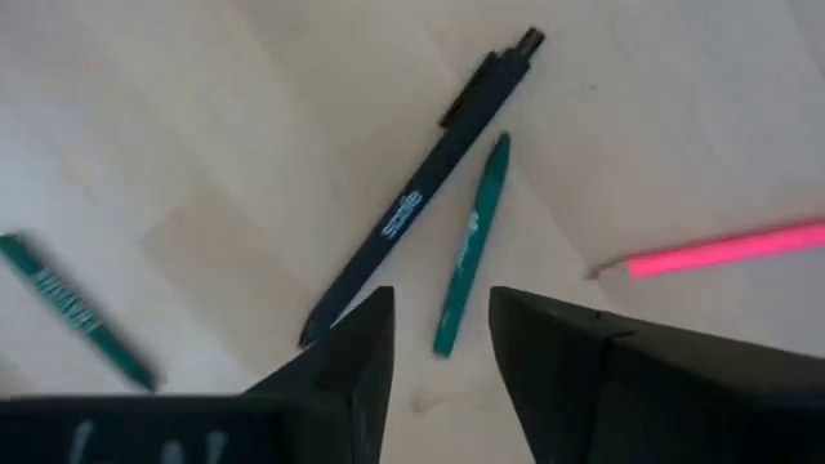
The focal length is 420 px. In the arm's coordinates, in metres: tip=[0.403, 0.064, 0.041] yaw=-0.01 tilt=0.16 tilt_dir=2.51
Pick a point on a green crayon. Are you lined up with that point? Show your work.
Green crayon: at (469, 245)
Where the gripper would land: (456, 242)
Error right in the picture ≈ 0.005 m
Error up in the picture ≈ 0.000 m
Picture right, in the arm's axes = (cos(yaw), sin(yaw)) = (cos(-0.01), sin(-0.01)) = (1.000, -0.010)
Picture up, in the arm's axes = (-sin(yaw), cos(yaw)) = (0.010, 1.000)
Move = error right × picture right + error up × picture up = 0.005 × (1.000, -0.010) + 0.000 × (0.010, 1.000) = (0.005, 0.000) m
Goal = tip + move = (0.403, 0.064) + (0.005, 0.000) = (0.408, 0.064) m
Distance to move = √(0.005² + 0.000²) = 0.005 m
Lined up (within 0.02 m)? 0.005 < 0.02, so yes
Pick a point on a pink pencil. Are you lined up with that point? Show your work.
Pink pencil: at (722, 251)
Where the gripper would land: (456, 242)
Error right in the picture ≈ 0.098 m
Error up in the picture ≈ 0.000 m
Picture right, in the arm's axes = (cos(yaw), sin(yaw)) = (cos(-0.01), sin(-0.01)) = (1.000, -0.010)
Picture up, in the arm's axes = (-sin(yaw), cos(yaw)) = (0.010, 1.000)
Move = error right × picture right + error up × picture up = 0.098 × (1.000, -0.010) + 0.000 × (0.010, 1.000) = (0.098, -0.001) m
Goal = tip + move = (0.403, 0.064) + (0.098, -0.001) = (0.501, 0.063) m
Distance to move = √(0.098² + (-0.001)²) = 0.098 m
Lined up (within 0.02 m)? 0.098 ≥ 0.02, so no
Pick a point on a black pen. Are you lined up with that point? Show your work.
Black pen: at (419, 206)
Where the gripper would land: (456, 242)
Error right in the picture ≈ -0.014 m
Error up in the picture ≈ 0.015 m
Picture right, in the arm's axes = (cos(yaw), sin(yaw)) = (cos(-0.01), sin(-0.01)) = (1.000, -0.010)
Picture up, in the arm's axes = (-sin(yaw), cos(yaw)) = (0.010, 1.000)
Move = error right × picture right + error up × picture up = -0.014 × (1.000, -0.010) + 0.015 × (0.010, 1.000) = (-0.014, 0.015) m
Goal = tip + move = (0.403, 0.064) + (-0.014, 0.015) = (0.389, 0.079) m
Distance to move = √((-0.014)² + 0.015²) = 0.021 m
Lined up (within 0.02 m)? 0.021 ≥ 0.02, so no
